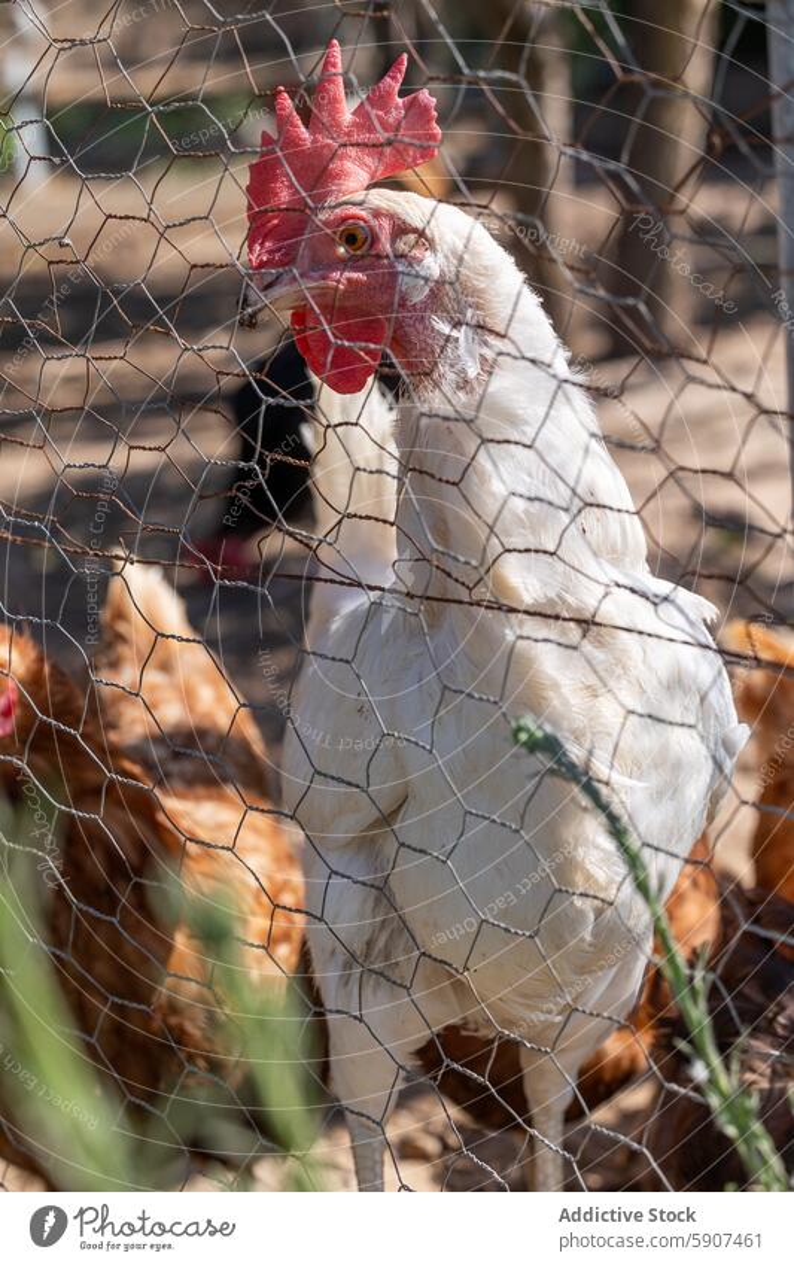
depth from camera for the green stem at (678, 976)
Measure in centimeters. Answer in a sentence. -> Along the camera's viewing axis, the green stem at (678, 976) is 57.3 cm out.
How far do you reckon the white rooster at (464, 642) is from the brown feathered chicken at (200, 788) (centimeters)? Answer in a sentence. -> The distance of the white rooster at (464, 642) from the brown feathered chicken at (200, 788) is about 31.4 cm.
